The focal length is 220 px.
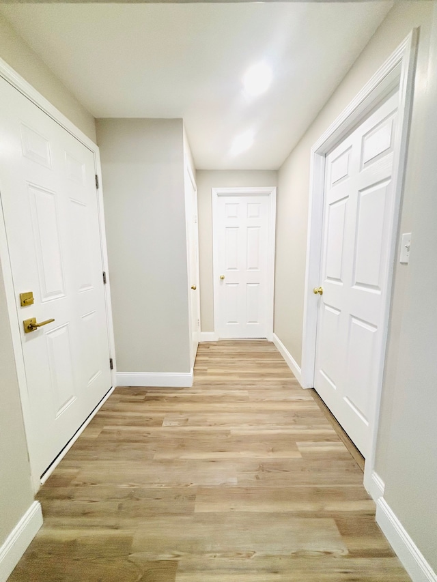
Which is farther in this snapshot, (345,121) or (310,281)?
(310,281)

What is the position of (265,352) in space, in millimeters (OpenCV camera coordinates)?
(611, 791, 2773)

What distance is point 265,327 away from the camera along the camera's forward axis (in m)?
3.20

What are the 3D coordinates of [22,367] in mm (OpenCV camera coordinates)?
(-977, 382, 1077)

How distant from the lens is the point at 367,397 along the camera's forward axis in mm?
1250

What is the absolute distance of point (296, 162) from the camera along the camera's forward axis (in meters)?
2.16

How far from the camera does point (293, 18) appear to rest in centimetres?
101

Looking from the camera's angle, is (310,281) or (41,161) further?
(310,281)

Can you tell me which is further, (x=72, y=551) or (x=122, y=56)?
(x=122, y=56)

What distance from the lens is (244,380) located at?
216cm

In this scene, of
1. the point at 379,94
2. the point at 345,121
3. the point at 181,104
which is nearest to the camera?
the point at 379,94

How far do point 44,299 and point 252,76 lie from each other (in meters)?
1.83

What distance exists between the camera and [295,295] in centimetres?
223

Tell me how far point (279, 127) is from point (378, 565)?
107 inches

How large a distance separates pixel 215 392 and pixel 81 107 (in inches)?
98.8

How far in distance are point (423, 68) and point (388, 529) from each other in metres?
1.88

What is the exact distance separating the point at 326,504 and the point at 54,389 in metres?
1.61

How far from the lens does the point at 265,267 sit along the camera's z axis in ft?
10.0

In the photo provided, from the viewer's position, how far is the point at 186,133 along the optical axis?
76.2 inches

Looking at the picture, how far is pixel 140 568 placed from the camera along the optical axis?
2.83ft

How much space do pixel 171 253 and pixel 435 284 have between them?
166cm

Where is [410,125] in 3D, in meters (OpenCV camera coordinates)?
(0.79, -0.68, 0.88)

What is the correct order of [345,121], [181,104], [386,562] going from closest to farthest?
[386,562] < [345,121] < [181,104]
